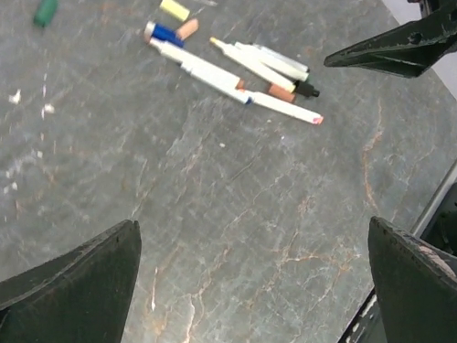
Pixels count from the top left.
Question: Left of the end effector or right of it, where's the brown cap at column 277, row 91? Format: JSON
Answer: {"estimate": "right"}

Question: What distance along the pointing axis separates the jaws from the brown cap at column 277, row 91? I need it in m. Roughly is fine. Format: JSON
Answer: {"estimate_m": 0.29}

